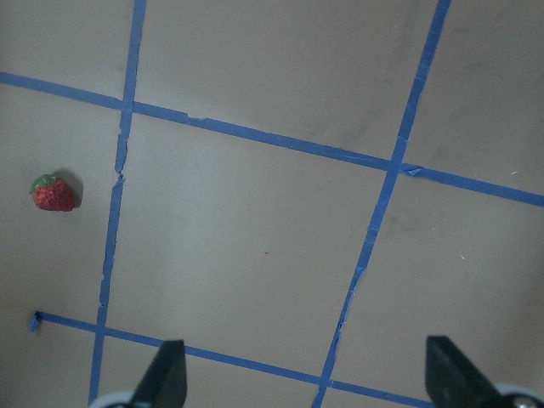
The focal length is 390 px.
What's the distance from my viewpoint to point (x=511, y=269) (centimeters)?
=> 37.1 centimetres
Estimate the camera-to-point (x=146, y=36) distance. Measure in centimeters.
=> 33.3 centimetres
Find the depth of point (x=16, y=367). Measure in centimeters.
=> 43.8 centimetres
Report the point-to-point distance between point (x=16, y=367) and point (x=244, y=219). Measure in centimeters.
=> 31.6 centimetres
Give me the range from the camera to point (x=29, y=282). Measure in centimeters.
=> 40.6 centimetres
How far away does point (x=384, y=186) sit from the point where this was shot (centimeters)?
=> 35.6 centimetres
